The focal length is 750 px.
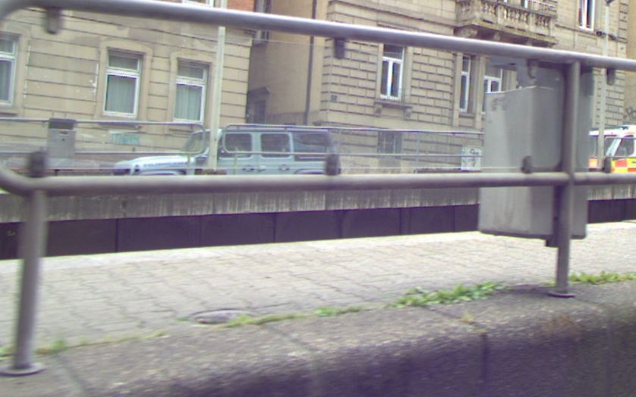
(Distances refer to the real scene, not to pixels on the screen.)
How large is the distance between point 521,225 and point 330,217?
372 inches

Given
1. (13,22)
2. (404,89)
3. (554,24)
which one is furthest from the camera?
(554,24)

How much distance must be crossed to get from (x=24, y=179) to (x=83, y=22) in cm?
1933

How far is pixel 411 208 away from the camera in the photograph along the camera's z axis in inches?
512

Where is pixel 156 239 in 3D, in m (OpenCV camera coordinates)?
(-2.25, 0.54, 10.78)

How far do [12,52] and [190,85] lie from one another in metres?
20.3

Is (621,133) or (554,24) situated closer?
(621,133)

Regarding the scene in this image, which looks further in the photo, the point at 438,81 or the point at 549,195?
the point at 438,81

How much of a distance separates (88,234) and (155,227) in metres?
0.92

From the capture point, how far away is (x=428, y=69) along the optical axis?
25.5m

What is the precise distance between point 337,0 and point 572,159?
21588mm

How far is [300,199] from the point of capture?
1108 cm

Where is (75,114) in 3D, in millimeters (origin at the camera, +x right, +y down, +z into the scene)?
(-6290, -2140, 19912)

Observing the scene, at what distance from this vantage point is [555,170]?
279 centimetres

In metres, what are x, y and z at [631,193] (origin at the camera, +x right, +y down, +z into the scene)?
(6.89, -0.10, 16.03)

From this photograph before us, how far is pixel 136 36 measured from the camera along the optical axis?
67.4ft

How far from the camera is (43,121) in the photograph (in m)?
11.0

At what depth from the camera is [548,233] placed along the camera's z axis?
9.22ft

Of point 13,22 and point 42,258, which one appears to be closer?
point 13,22

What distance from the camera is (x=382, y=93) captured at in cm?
2439

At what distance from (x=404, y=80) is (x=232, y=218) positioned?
588 inches

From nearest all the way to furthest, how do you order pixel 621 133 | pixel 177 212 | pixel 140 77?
pixel 177 212 < pixel 140 77 < pixel 621 133

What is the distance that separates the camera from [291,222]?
11.9 m
